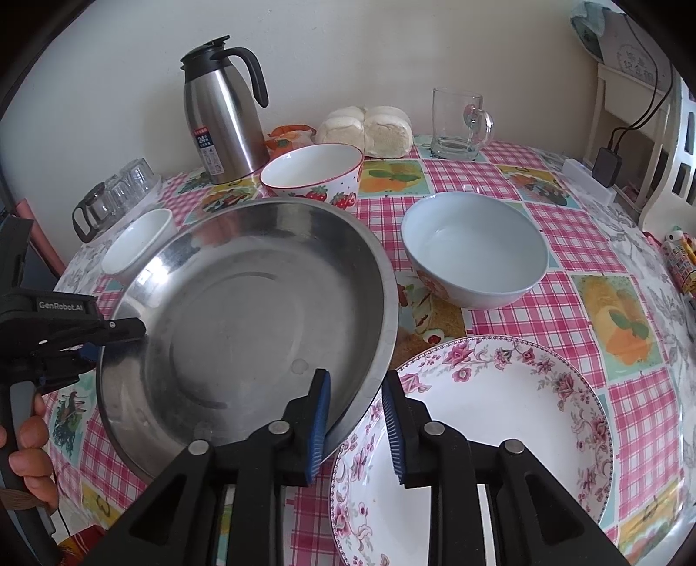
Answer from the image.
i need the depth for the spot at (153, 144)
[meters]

The spot at (153, 144) sits about 0.454 m away.

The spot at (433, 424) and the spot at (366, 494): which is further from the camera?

That's the spot at (366, 494).

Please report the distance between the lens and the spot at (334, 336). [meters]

The camera is 0.168 m from the spot at (334, 336).

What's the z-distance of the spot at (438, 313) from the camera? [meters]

Roughly 0.202 m.

